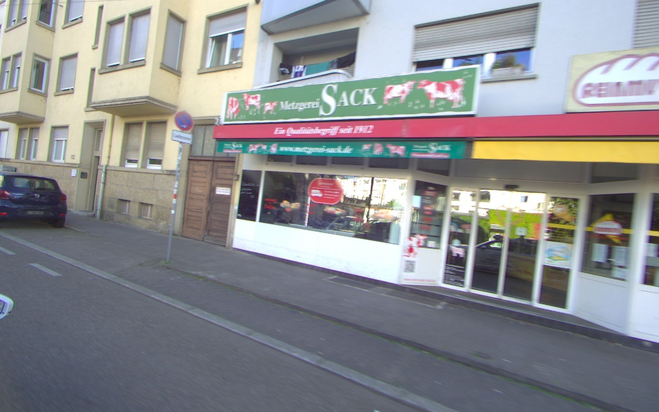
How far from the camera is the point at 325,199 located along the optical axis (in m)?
8.19

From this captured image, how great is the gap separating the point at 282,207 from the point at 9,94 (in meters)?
17.3

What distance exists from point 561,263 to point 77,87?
62.7 ft

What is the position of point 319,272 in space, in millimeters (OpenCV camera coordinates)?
(-282, 1315, 8078)

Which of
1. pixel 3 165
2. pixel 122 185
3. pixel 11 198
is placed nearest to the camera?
pixel 11 198

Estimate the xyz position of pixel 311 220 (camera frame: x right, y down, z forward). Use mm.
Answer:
(-700, 191, 12459)

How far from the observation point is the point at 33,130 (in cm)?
1777

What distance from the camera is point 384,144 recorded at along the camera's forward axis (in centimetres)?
630

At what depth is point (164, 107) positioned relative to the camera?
434 inches

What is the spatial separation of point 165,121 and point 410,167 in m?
8.91

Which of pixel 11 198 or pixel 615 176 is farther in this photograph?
pixel 11 198

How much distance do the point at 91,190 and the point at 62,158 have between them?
2.91 meters

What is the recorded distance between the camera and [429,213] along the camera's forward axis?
288 inches

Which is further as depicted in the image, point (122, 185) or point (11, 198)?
point (122, 185)

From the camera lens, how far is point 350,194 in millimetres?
14451

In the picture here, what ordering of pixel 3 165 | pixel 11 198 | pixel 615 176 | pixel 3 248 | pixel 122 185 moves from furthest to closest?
pixel 3 165, pixel 122 185, pixel 11 198, pixel 3 248, pixel 615 176

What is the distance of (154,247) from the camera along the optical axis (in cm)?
883

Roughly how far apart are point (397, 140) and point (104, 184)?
12.5m

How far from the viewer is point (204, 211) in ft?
35.1

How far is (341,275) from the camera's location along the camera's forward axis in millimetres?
7800

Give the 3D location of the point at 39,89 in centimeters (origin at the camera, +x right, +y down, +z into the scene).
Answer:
(-1642, -683, 1911)

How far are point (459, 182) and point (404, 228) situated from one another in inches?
62.1
